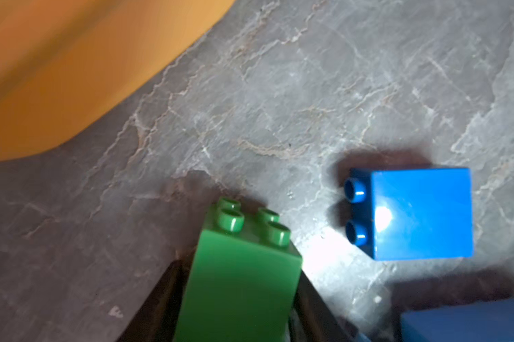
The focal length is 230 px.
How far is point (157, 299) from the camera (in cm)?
7.2
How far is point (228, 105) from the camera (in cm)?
10.0
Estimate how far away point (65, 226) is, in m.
0.097
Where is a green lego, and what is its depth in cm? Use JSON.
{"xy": [245, 258], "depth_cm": 7.0}
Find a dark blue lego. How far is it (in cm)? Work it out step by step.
Position in the image: (418, 212)
Edge pixels: (407, 169), (410, 259)
Span in the image = sqrt((410 - 407)^2 + (259 - 169)^2) = 90 px
Actual span: about 3.2 cm
Distance = focal length * actual span / span in the image = 230 * 3.2 / 90 = 8.2 cm
